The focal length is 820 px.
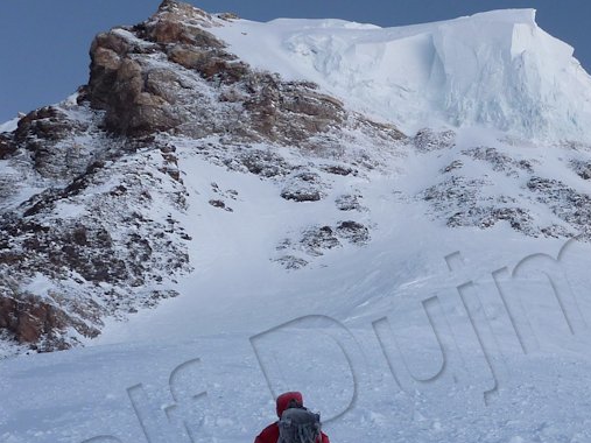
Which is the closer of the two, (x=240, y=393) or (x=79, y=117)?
(x=240, y=393)

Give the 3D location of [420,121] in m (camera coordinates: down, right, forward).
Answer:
(-7.44, 9.30, 61.05)

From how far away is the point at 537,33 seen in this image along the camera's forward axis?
218ft

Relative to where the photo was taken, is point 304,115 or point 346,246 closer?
point 346,246

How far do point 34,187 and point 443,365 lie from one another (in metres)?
37.0

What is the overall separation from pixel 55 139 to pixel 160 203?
14628 mm

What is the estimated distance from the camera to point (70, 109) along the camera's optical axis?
188ft

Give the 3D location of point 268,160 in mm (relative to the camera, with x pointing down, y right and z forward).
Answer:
(-3563, -1425, 49587)

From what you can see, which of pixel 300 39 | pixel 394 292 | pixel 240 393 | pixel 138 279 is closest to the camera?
pixel 240 393

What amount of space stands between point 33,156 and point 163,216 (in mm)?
14488

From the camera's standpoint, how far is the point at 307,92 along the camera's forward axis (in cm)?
5675

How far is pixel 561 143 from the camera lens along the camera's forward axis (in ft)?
187

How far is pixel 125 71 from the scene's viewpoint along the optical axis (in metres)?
55.7

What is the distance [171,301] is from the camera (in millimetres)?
34487

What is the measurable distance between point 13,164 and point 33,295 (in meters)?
19.2

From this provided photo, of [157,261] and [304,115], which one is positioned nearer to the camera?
[157,261]

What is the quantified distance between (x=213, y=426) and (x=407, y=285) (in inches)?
671

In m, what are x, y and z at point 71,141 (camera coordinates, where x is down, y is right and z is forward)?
(-4.69, -13.08, 52.84)

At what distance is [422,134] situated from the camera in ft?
189

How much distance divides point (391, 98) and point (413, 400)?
51.8 metres

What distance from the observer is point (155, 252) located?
37279 millimetres

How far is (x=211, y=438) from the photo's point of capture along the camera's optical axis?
1154 centimetres

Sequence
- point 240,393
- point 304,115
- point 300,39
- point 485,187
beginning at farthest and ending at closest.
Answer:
1. point 300,39
2. point 304,115
3. point 485,187
4. point 240,393
